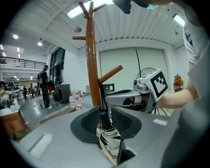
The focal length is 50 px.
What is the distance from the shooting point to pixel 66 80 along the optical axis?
2.364 metres

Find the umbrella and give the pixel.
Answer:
(110,139)

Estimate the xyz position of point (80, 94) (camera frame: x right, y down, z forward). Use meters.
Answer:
(-1.152, 0.477, 2.047)

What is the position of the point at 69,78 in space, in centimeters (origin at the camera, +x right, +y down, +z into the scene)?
(-193.1, -30.7, 229.2)

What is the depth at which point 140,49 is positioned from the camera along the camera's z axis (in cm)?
165.5

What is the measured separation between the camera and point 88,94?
4.975ft

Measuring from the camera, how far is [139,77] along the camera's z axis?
1365 millimetres

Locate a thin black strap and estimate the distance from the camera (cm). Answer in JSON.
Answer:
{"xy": [102, 91], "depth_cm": 15.3}

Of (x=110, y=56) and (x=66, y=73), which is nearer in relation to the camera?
(x=110, y=56)

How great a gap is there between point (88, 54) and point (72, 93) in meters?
2.645

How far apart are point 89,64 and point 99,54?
7.575 feet

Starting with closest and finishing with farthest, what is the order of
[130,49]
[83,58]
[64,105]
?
[64,105] < [130,49] < [83,58]

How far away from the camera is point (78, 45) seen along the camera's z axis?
67.25 inches

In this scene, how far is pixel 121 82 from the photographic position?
194.9cm

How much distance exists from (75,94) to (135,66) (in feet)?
8.668

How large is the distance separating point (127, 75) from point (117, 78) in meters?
0.405

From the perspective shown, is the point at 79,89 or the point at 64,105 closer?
the point at 64,105

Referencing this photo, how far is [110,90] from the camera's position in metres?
1.237

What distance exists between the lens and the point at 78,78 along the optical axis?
2.160 metres
